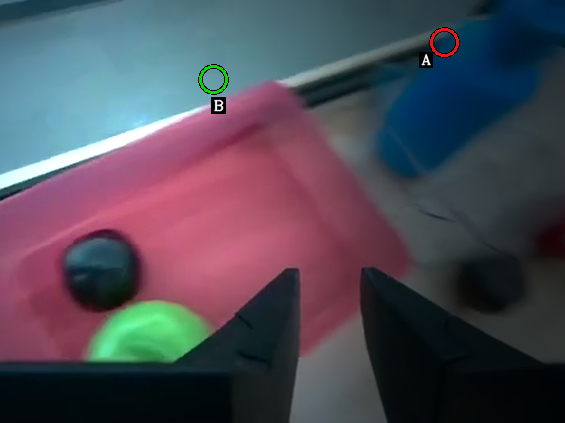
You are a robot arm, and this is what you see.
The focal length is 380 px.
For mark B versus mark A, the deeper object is mark B.
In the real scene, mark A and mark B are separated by 1.239 meters, point to point.
